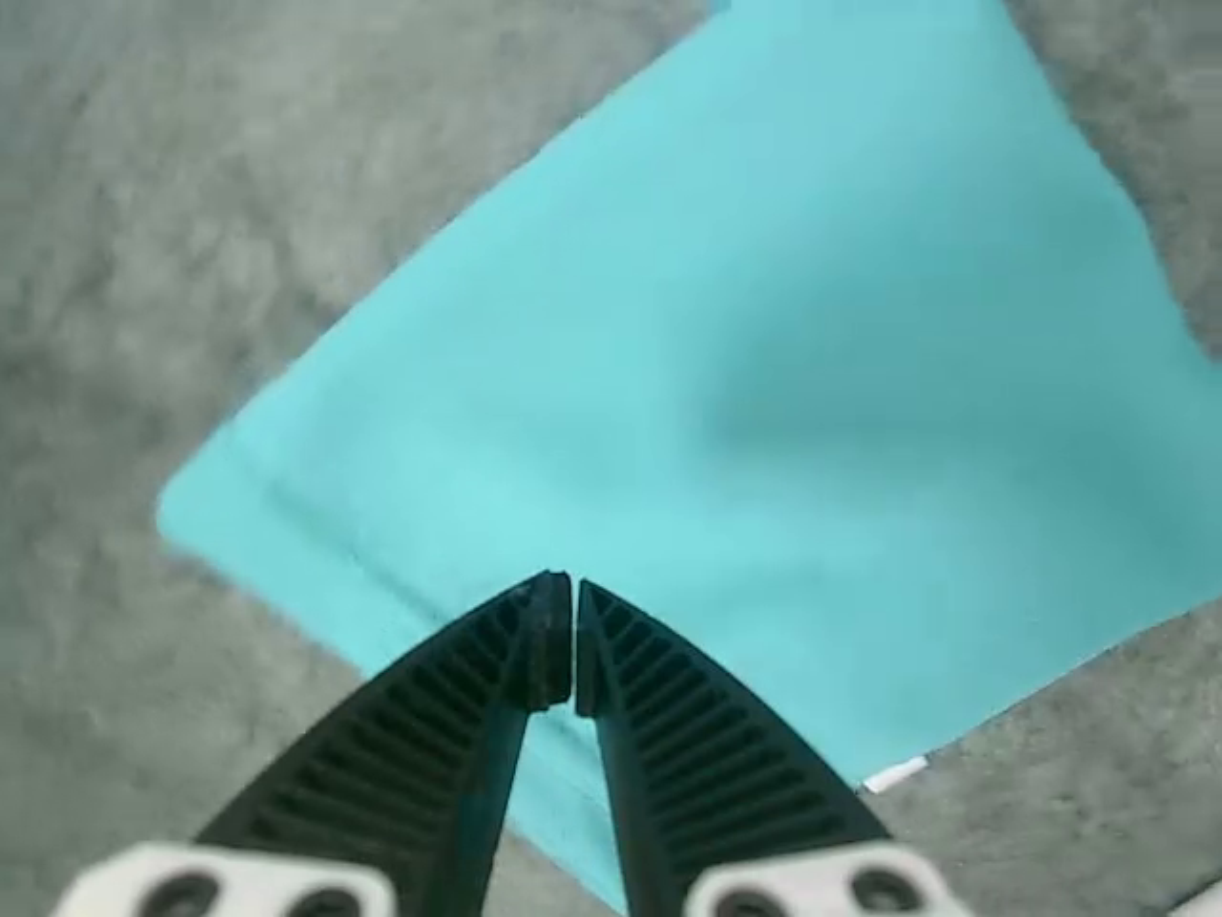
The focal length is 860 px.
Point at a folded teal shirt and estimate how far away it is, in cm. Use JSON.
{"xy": [762, 383], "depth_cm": 17.9}
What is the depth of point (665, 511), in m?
0.188
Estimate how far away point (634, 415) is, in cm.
18.1
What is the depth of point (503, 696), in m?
0.106
